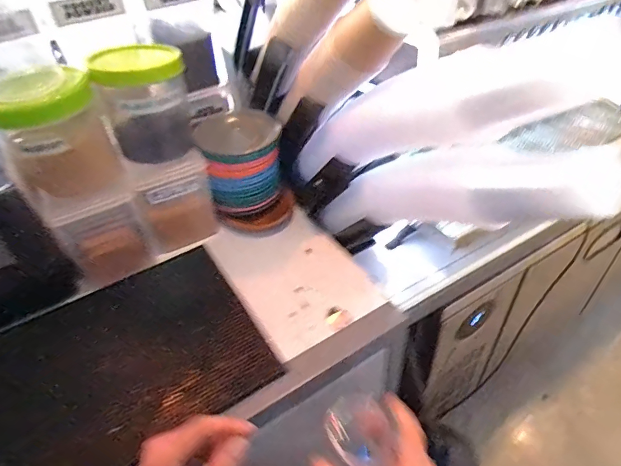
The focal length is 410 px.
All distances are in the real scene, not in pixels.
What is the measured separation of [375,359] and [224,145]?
0.461 meters

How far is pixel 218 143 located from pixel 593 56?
593 millimetres

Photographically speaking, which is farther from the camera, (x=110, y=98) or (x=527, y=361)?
(x=527, y=361)

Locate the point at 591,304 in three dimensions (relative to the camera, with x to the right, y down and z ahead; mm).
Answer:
(1056, 268, 1495)

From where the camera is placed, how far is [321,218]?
74.8cm

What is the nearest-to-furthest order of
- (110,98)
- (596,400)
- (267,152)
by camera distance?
(110,98) < (267,152) < (596,400)

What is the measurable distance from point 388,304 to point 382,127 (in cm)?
27.3

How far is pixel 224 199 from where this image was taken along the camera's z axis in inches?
30.00

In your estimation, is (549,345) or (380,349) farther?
(549,345)

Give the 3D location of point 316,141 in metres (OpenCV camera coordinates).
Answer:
(0.010, -0.151, 0.676)

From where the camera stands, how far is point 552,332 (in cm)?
151.0

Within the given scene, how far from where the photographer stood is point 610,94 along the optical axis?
0.313 metres

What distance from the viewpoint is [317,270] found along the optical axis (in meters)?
0.702

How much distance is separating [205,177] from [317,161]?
7.63 inches

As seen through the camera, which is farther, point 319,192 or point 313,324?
point 319,192

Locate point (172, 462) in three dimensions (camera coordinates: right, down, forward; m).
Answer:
(-0.115, 0.192, 0.350)

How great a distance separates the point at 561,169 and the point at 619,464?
4.761ft

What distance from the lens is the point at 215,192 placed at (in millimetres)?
744

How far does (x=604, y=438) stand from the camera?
1341mm

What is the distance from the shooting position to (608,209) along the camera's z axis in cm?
35.2

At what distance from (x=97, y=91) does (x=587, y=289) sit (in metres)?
1.642

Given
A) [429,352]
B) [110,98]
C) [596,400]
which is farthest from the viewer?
[596,400]

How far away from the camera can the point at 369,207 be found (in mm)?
649
